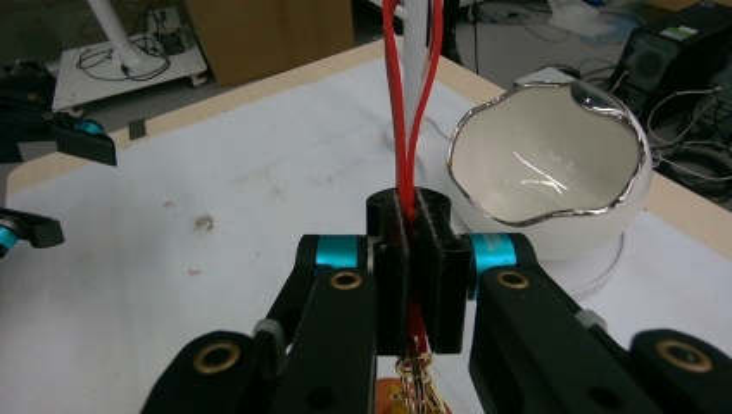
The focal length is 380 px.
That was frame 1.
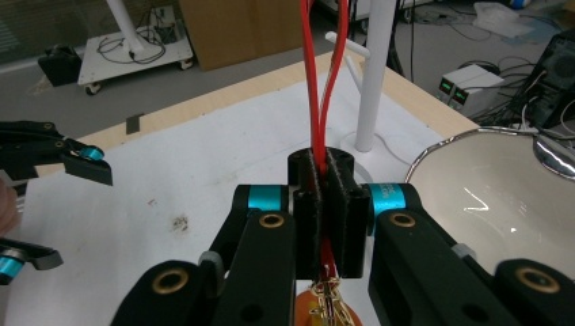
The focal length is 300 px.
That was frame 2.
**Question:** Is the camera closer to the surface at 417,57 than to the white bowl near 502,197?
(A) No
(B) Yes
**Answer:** (A) No

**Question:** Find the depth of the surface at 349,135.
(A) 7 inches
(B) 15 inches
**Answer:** (B) 15 inches

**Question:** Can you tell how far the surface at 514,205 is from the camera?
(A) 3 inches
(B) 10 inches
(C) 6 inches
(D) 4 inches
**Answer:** (B) 10 inches

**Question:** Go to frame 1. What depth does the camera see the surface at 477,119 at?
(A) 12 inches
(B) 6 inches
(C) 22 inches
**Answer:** (A) 12 inches

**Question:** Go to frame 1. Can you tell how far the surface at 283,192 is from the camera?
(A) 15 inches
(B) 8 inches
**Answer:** (A) 15 inches

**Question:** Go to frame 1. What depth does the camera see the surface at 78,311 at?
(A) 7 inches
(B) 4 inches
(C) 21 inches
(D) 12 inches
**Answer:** (D) 12 inches

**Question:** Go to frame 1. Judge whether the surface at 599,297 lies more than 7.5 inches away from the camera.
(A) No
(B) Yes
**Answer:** (B) Yes

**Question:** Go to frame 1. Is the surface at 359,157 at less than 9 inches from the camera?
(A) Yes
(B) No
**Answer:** (B) No

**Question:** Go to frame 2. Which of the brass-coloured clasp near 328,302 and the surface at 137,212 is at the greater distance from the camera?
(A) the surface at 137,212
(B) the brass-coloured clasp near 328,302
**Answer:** (A) the surface at 137,212

